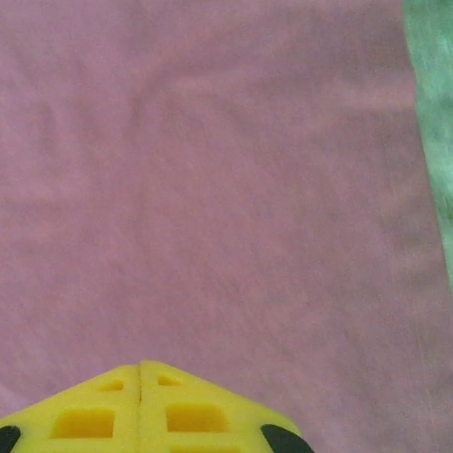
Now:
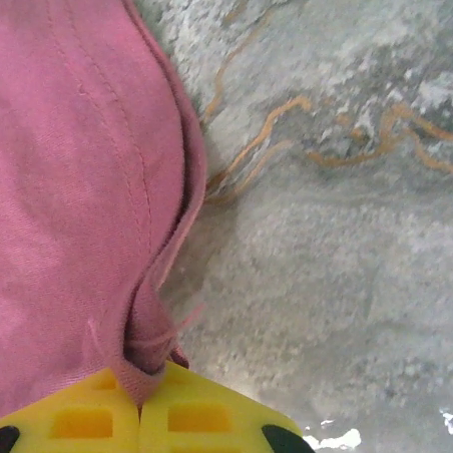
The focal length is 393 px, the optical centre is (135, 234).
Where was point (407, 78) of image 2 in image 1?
out of view
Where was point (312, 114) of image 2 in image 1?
out of view
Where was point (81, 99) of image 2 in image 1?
out of view
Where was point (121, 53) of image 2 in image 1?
out of view
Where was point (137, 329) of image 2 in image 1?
out of view
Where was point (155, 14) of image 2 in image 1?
out of view
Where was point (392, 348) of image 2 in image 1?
out of view
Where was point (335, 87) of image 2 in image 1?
out of view
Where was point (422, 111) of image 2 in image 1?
out of view
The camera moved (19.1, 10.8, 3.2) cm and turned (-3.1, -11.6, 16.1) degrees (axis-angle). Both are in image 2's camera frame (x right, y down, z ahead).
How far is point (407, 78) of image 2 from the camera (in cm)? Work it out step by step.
In image 1: out of view, so can't triangulate
Depth by eye ~ 8.2 cm
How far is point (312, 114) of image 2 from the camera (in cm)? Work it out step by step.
In image 1: out of view, so can't triangulate
Depth by eye ~ 9.0 cm
